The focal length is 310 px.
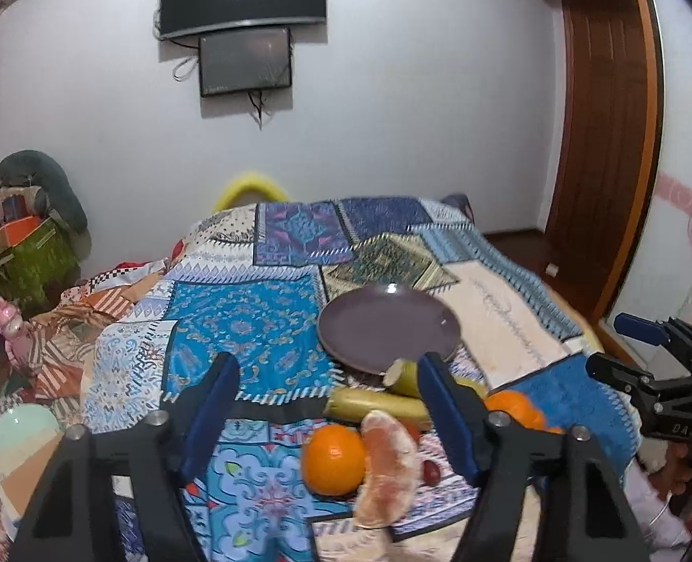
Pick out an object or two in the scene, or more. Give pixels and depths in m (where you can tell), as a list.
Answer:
- wooden door (598, 130)
- dark purple plate (389, 327): 0.427 m
- pale bowl (24, 427)
- peeled pomelo segment (386, 469): 0.217 m
- pink toy (12, 327)
- green bag (24, 254)

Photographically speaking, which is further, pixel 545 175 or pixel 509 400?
pixel 545 175

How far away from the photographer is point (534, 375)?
1.129ft

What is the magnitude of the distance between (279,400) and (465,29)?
6.212ft

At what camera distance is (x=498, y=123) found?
5.043 ft

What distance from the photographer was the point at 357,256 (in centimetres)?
61.0

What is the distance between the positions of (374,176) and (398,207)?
84.3 centimetres

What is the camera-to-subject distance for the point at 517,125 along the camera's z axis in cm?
158.4

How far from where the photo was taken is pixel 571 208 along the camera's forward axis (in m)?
1.709

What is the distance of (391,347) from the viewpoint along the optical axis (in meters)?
0.392

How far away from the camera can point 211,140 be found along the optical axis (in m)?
1.179

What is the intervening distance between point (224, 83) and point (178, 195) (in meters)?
0.566

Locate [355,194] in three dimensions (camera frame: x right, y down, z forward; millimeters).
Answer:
(52, -442, 1538)

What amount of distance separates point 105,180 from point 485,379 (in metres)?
1.616

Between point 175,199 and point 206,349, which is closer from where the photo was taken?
point 206,349

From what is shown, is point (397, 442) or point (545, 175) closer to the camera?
point (397, 442)

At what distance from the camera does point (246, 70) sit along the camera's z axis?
3.289ft

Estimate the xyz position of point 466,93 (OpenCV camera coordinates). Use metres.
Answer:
(0.686, -1.039, 1.390)
